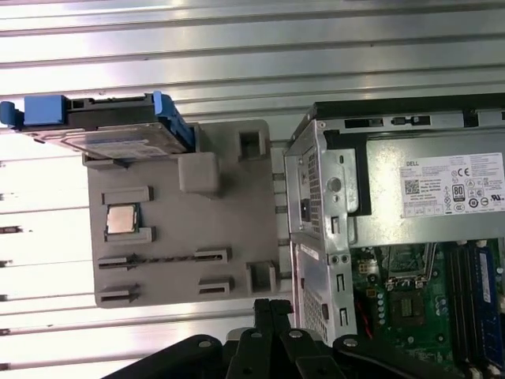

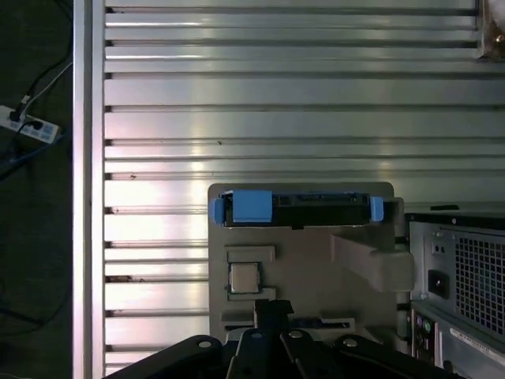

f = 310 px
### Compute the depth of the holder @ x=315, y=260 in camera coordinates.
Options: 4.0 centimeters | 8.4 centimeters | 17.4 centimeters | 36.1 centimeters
36.1 centimeters

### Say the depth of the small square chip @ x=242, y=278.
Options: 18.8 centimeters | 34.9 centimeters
34.9 centimeters

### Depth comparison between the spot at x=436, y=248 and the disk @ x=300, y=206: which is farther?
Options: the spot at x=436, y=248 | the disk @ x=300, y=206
the spot at x=436, y=248

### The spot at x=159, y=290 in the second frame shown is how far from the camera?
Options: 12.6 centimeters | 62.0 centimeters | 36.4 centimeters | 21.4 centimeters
36.4 centimeters

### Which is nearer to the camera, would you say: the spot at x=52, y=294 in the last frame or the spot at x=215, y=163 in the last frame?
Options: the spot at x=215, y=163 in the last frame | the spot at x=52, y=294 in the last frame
the spot at x=215, y=163 in the last frame

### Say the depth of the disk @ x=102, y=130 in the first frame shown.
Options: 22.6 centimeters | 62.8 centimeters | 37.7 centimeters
22.6 centimeters

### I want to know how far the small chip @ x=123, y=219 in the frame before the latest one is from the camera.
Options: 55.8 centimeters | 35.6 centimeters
35.6 centimeters

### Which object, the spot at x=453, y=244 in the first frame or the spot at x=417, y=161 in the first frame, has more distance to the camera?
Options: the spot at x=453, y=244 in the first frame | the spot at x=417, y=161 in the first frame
the spot at x=453, y=244 in the first frame

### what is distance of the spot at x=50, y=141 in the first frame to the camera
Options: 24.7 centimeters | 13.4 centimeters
24.7 centimeters

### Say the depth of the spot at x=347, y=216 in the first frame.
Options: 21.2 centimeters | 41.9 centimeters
21.2 centimeters

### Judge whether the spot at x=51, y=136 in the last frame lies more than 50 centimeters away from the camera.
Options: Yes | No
Yes

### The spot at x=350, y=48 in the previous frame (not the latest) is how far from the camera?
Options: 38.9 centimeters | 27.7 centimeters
38.9 centimeters

